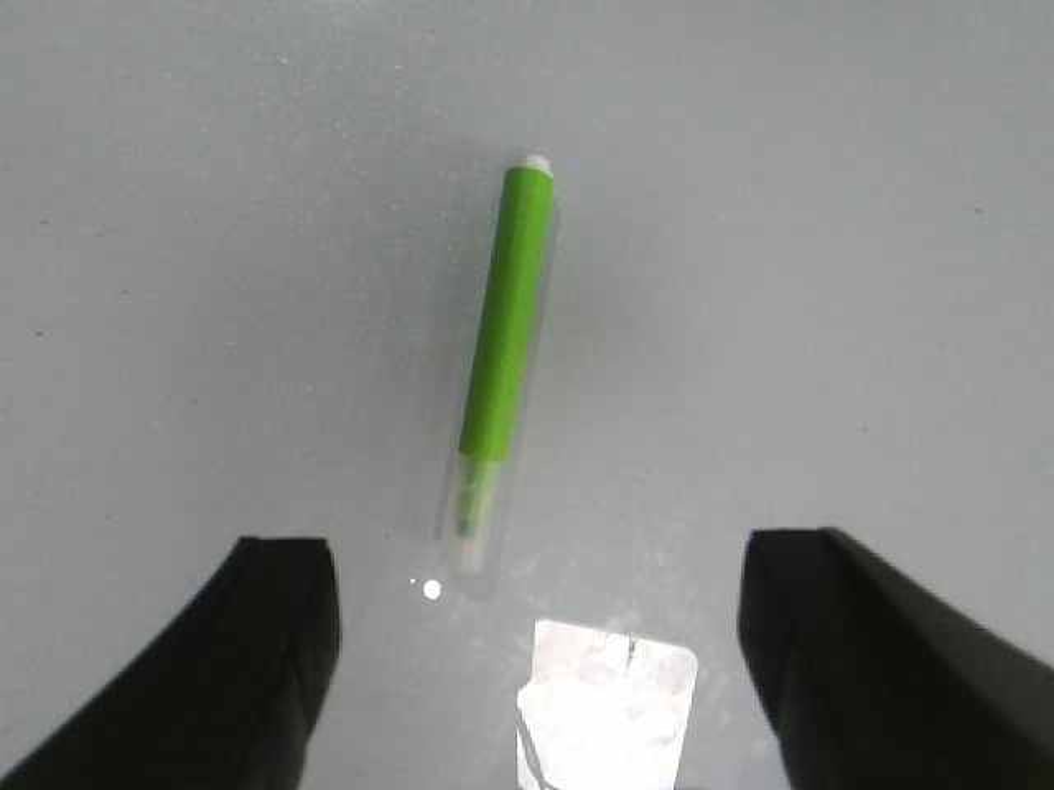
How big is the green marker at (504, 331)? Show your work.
Physical size ~ 13.6 cm
Endpoints: (464, 569), (535, 157)
Size in pixels = sqrt((535 - 464)**2 + (569 - 157)**2) = 418 px
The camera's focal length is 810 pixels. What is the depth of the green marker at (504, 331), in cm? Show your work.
Distance from the camera = focal length * physical size / size in pixels = 810 * 13.6 / 418 = 26.4 cm
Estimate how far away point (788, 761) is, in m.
0.093
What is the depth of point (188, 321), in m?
0.260
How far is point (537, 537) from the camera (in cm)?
26.1
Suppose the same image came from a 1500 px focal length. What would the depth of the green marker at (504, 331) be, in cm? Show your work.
Distance from the camera = focal length * physical size / size in pixels = 1500 * 13.6 / 418 = 48.8 cm
